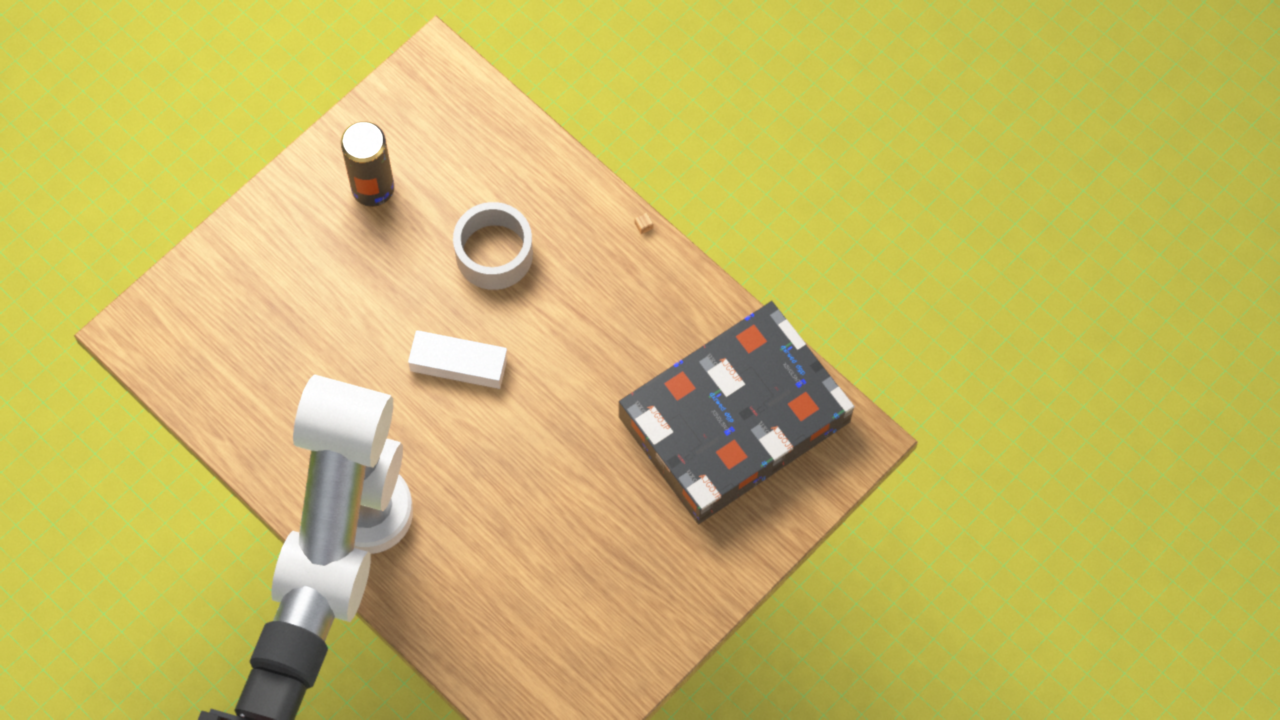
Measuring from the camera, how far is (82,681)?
376.1 cm

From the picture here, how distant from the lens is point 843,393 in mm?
2981

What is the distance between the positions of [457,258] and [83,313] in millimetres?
1112

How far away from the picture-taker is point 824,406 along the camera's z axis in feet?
9.759

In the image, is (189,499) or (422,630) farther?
(189,499)

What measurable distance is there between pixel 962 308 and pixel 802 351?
103.5 cm

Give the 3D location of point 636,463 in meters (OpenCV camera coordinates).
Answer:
(-0.004, 0.121, 3.008)

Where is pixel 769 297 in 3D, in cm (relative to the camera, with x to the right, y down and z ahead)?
(20.1, -9.7, 398.8)

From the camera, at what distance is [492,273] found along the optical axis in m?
3.041

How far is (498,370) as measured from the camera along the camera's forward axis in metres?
3.016

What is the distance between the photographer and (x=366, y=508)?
2.875 meters

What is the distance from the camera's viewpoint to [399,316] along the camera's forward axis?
307.2 centimetres

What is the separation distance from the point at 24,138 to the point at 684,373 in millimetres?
1541

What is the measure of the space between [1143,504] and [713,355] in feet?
3.697

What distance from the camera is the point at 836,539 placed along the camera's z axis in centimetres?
384.9

